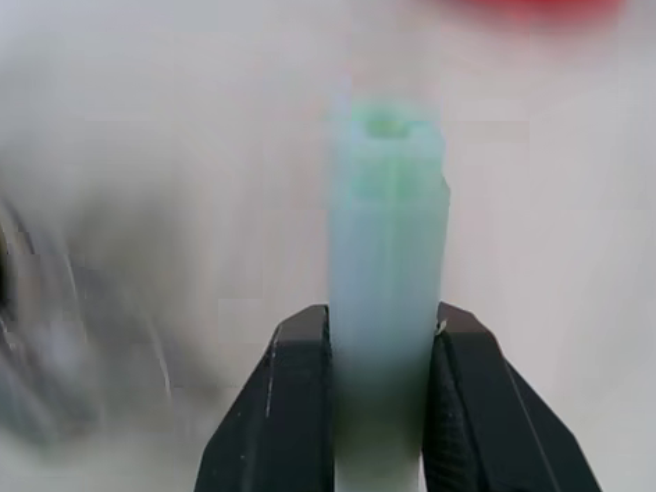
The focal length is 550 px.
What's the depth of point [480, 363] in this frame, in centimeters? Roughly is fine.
7
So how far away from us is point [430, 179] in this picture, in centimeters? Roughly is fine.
7
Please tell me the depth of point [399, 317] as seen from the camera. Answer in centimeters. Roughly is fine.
7
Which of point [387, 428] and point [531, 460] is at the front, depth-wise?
point [531, 460]
